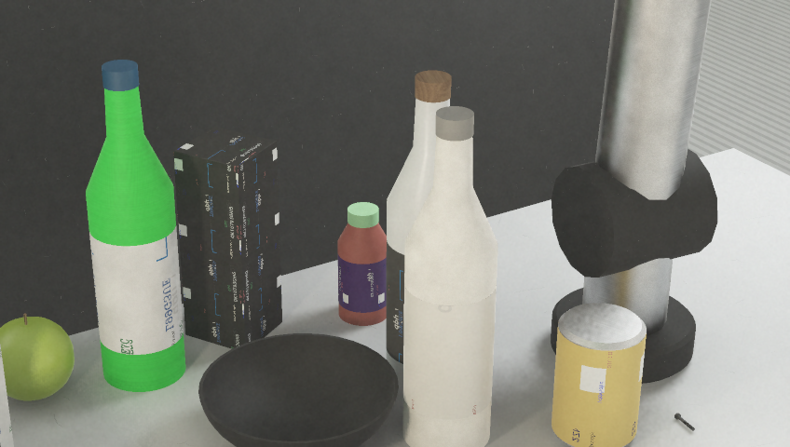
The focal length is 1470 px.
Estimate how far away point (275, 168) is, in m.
1.366
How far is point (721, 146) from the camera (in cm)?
351.6
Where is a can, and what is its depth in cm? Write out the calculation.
Pixel: (598, 375)
Edges: (554, 372), (641, 378)
Size in the image = √((641 - 554)² + (378 - 372)²) = 87 px
Real size ≈ 7.2 cm
Depth = focal length × real size / size in the image = 1470 × 7.2 / 87 = 121.7 cm
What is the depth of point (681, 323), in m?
1.382
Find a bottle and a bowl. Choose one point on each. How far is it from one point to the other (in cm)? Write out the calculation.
Bottle: pixel (134, 247), depth ≈ 126.8 cm
Bowl: pixel (298, 392), depth ≈ 132.1 cm
Gap in the image plane ≈ 19.1 cm
Depth gap = 132.1 - 126.8 = 5.3 cm
Distance = √(gap in the image plane² + depth gap²) = √(19.1² + 5.3²) = 19.8 cm
